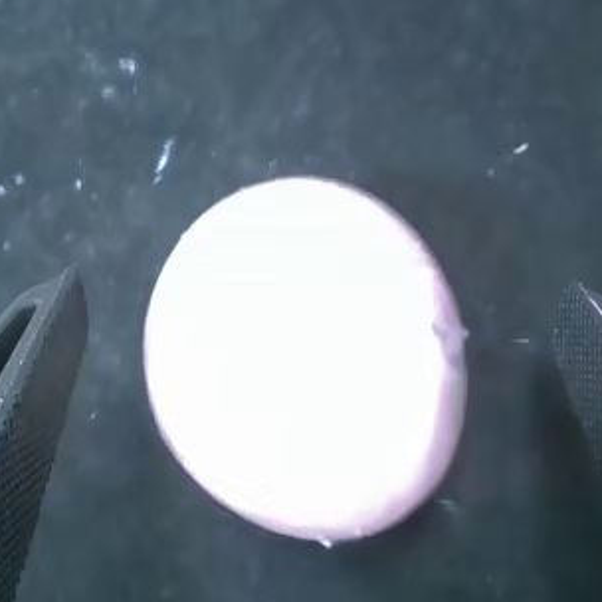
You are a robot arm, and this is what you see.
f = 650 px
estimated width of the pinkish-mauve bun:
0.056 metres
